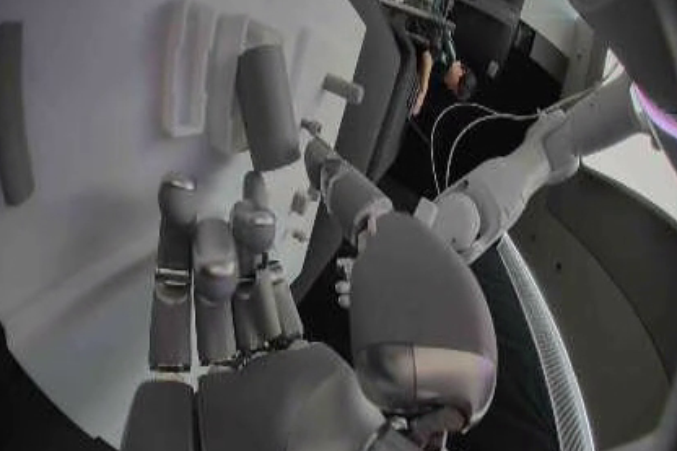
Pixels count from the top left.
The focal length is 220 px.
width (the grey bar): 1.1 inches
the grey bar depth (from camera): 4.4 inches
